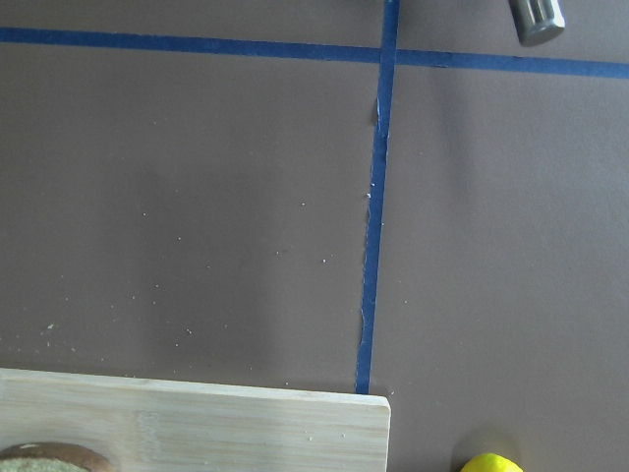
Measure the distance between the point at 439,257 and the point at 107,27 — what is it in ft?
0.923

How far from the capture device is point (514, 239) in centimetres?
32.2

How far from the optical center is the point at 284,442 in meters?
0.323

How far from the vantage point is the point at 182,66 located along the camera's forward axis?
31.4 cm

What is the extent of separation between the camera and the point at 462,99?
31.3 centimetres

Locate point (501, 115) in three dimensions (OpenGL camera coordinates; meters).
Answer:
(0.128, 0.082, -0.313)

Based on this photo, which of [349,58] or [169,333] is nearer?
[349,58]

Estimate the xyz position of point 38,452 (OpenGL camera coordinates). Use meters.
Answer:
(-0.189, -0.149, -0.308)

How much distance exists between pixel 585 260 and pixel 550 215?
41 mm

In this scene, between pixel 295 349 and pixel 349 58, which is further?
pixel 295 349

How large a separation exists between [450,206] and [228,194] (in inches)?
6.18

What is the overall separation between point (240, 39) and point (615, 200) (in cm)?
28.4

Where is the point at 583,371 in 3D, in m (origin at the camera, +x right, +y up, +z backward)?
(0.195, -0.100, -0.330)

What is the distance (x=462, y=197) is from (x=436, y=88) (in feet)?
0.254

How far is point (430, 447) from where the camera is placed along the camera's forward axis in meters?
0.337

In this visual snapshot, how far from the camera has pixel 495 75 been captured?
31.1cm

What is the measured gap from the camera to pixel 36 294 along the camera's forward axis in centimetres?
33.1

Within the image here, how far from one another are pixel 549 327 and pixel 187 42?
32.6 centimetres

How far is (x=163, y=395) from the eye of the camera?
0.321m

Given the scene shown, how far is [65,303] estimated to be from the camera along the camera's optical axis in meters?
0.332
